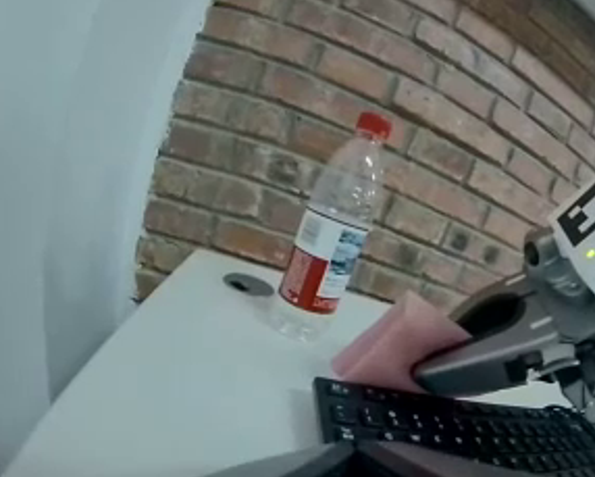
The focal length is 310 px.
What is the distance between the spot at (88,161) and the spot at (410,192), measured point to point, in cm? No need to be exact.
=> They're about 45cm apart.
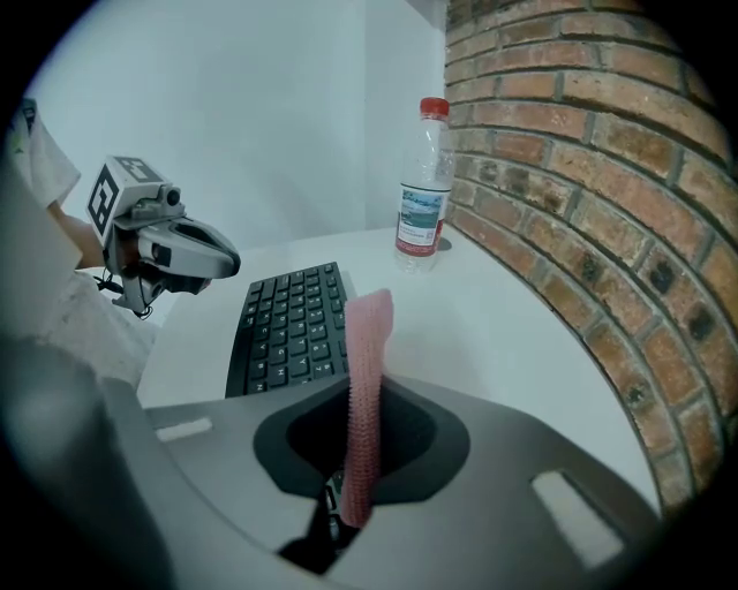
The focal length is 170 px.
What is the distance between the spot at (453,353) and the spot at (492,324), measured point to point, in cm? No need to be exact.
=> They're about 8cm apart.
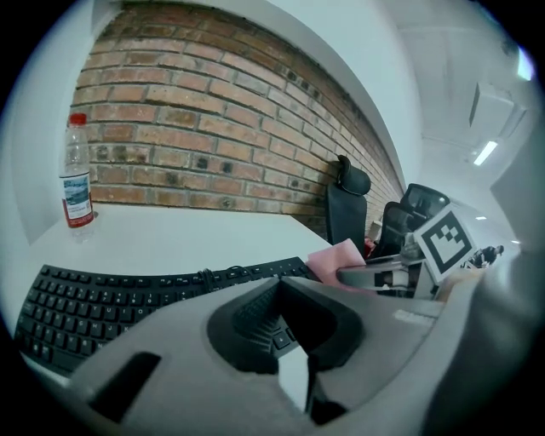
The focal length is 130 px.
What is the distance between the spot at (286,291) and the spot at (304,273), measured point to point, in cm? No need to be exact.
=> They're about 12cm apart.
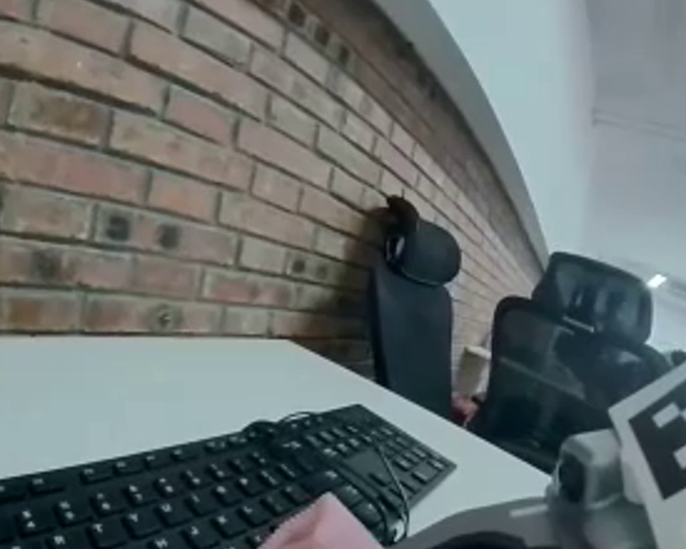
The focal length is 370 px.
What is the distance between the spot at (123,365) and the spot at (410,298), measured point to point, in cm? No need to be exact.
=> They're about 62cm apart.
